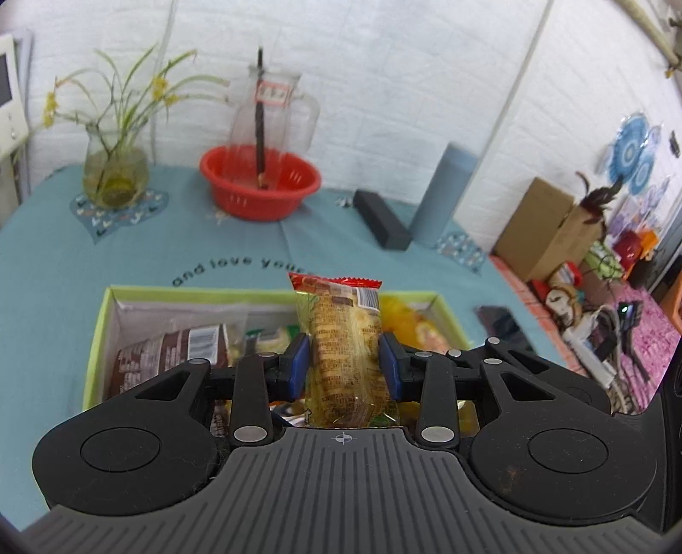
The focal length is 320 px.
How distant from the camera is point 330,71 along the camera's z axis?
462mm

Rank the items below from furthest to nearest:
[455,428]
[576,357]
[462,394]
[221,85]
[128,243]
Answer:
[576,357] → [221,85] → [128,243] → [462,394] → [455,428]

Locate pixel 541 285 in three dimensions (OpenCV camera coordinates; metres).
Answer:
(0.524, 0.049, 0.749)

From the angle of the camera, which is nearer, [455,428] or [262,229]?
[455,428]

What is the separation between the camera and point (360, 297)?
16.6cm

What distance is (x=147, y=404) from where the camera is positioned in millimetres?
63

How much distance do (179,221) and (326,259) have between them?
21.2 cm

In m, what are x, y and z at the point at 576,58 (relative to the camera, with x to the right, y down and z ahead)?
(0.565, -0.518, 0.498)

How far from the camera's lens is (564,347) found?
60.3cm

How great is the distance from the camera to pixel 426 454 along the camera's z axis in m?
0.05

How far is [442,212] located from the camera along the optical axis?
0.52 metres

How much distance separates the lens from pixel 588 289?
0.71 meters

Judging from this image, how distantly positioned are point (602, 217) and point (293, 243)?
0.77 m

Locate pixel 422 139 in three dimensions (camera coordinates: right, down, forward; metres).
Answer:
(0.150, -0.257, 0.592)

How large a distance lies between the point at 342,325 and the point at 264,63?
466mm

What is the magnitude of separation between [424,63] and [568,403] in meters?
0.59

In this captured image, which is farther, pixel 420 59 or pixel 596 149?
pixel 596 149

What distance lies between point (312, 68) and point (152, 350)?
48.1 cm

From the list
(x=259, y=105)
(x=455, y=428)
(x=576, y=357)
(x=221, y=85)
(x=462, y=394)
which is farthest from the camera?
(x=576, y=357)

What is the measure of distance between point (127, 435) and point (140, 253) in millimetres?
340

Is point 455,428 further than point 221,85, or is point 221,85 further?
point 221,85

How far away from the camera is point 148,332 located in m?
0.20

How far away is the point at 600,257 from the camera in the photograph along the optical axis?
79.3 centimetres
